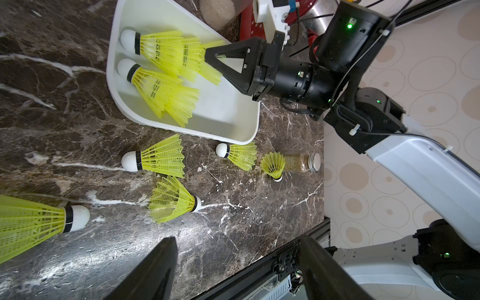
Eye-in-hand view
The width of the neon yellow-green plastic shuttlecock seen at (272, 164) is 0.059 m.
In this photo, of the shallow white plastic storage box and the neon yellow-green plastic shuttlecock seen at (272, 164), the one closer to the camera is the shallow white plastic storage box.
